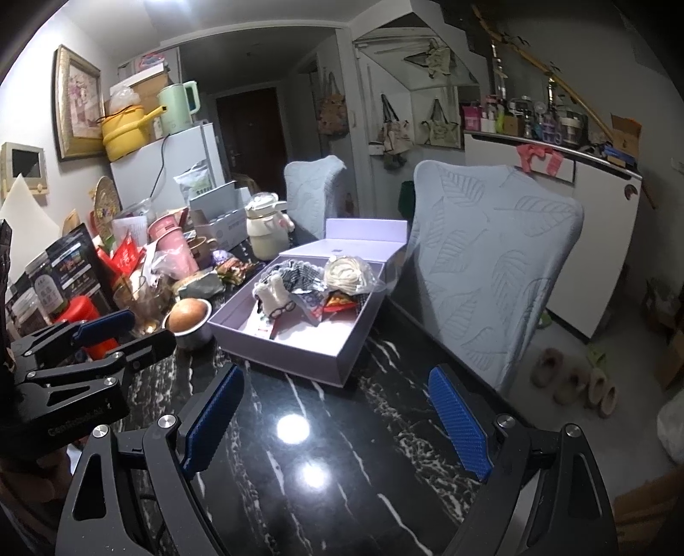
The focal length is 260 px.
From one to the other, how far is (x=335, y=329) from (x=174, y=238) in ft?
1.497

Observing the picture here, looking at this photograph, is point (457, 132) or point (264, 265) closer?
point (264, 265)

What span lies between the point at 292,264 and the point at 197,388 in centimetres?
25.7

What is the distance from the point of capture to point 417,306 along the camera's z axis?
2.153 feet

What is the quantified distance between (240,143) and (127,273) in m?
3.559

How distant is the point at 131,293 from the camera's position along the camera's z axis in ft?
1.457

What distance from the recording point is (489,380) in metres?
0.487

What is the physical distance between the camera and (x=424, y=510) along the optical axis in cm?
17.6

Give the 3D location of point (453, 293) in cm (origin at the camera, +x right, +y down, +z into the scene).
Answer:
(26.9, 0.3, 56.9)

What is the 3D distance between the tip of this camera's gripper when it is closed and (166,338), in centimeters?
11.1

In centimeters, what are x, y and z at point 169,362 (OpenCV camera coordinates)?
(-29.6, 12.4, 38.4)

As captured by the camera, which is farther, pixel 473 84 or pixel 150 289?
pixel 473 84

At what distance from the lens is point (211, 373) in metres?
0.359

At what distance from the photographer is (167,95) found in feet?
2.343

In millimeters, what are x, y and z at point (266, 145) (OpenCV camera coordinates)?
(-1047, -2181, 3378)

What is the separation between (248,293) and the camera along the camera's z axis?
0.454 m

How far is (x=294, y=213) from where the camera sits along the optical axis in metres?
0.966

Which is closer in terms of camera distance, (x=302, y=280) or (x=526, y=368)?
(x=302, y=280)

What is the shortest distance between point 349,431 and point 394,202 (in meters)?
2.247

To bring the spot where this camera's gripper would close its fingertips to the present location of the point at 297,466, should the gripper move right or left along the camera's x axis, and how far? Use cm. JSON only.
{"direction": "left", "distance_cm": 4.4}

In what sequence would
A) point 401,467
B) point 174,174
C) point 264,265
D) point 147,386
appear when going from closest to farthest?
point 401,467, point 147,386, point 264,265, point 174,174

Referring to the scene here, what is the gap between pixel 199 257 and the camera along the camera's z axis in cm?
64.0

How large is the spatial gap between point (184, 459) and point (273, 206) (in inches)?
23.06

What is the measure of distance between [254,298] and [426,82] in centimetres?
252.9

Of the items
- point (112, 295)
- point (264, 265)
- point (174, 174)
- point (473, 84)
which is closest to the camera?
point (112, 295)

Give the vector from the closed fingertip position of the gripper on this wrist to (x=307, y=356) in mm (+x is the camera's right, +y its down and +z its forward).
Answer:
(-37, 40, 178)

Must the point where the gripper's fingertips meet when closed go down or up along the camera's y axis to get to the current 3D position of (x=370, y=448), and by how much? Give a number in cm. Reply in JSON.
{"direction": "down", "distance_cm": 13.0}
